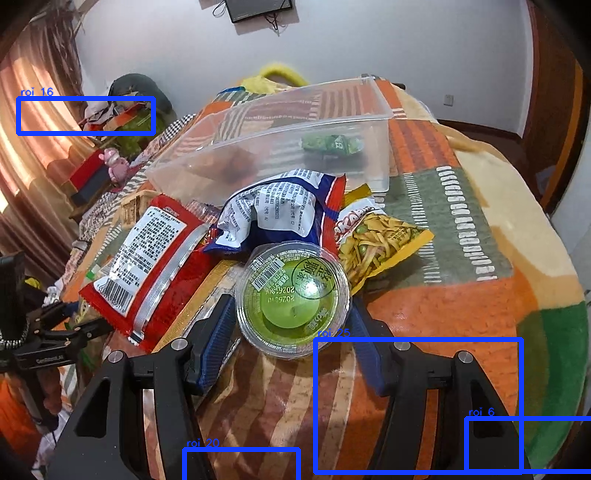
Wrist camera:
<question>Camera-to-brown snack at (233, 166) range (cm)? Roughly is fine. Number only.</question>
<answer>19</answer>
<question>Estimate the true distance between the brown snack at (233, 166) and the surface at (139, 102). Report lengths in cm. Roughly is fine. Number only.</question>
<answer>178</answer>
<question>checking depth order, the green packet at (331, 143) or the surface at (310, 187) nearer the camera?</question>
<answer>surface at (310, 187)</answer>
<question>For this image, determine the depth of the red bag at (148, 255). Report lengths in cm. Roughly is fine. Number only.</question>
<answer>14</answer>
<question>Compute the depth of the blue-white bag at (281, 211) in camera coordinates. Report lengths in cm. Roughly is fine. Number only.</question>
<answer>12</answer>
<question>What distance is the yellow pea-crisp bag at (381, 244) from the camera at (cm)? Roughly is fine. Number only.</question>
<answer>12</answer>
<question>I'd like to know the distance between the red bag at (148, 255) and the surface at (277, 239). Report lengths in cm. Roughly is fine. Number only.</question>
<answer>9</answer>
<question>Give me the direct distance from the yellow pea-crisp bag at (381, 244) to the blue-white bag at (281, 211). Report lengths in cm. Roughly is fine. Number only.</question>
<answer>6</answer>
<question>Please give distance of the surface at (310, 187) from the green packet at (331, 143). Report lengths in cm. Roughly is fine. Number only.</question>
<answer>5</answer>
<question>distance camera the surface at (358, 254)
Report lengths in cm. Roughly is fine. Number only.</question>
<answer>12</answer>
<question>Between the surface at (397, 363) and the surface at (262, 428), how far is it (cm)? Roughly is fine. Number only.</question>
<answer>7</answer>
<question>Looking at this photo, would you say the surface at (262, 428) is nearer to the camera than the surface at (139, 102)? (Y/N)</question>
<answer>Y</answer>
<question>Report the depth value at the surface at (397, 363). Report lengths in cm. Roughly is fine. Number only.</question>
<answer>7</answer>
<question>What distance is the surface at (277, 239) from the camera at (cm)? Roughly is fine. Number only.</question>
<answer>13</answer>
